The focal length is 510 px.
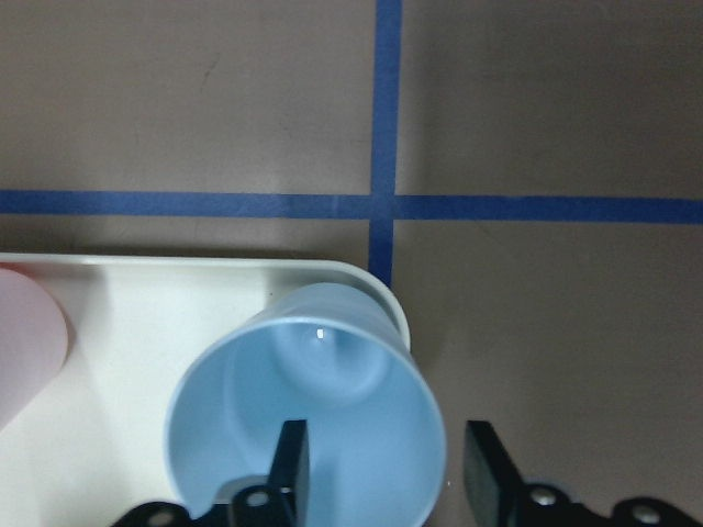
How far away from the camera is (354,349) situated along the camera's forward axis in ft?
0.703

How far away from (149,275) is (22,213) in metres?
0.059

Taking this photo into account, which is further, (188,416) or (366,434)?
(366,434)

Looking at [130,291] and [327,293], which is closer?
[327,293]

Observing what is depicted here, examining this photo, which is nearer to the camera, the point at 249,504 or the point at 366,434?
the point at 249,504

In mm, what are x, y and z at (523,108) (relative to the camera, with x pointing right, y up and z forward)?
(65, 61, 196)

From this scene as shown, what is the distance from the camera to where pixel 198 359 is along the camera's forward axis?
14.7cm

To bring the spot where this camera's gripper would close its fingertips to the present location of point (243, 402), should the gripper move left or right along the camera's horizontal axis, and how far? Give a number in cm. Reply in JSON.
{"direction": "left", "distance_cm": 5.3}

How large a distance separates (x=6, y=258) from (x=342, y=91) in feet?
0.497

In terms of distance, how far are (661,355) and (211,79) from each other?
21.7 centimetres

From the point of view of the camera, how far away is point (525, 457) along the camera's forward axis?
0.747 feet

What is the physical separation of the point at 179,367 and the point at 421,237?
119 millimetres

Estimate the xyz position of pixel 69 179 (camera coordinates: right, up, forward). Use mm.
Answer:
(-116, 35, 208)

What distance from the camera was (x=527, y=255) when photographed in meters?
0.208

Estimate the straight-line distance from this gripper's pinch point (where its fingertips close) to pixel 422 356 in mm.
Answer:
64

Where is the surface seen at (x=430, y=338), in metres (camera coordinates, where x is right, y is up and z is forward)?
(0.032, -0.031, 0.218)

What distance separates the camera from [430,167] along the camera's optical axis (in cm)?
20.2

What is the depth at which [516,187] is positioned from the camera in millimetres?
203

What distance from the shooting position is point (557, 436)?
0.738ft

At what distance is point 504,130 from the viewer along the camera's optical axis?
19.8 centimetres

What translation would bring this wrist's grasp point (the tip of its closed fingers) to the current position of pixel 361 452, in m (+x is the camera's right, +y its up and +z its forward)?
(-0.010, -0.008, 0.017)

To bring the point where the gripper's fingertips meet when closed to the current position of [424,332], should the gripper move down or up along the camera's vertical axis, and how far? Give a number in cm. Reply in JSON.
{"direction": "up", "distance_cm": 2.9}

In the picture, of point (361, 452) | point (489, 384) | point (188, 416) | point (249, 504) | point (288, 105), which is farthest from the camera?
point (489, 384)

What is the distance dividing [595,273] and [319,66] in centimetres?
13.9

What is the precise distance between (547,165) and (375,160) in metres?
0.068

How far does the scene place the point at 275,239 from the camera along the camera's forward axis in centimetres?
21.1

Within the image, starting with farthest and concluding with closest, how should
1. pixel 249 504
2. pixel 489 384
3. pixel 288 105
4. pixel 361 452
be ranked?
1. pixel 489 384
2. pixel 288 105
3. pixel 361 452
4. pixel 249 504
